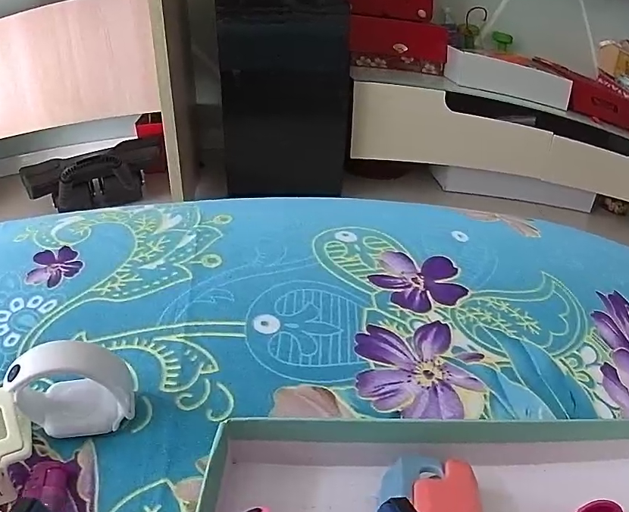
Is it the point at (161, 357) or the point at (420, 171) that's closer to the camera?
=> Of the point at (161, 357) and the point at (420, 171), the one in front from the camera's view is the point at (161, 357).
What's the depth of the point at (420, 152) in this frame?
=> The image puts the point at (420, 152) at a depth of 130.8 cm.
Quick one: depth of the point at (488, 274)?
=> The estimated depth of the point at (488, 274) from the camera is 31.7 cm.
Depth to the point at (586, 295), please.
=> The point at (586, 295) is at a depth of 31.5 cm.
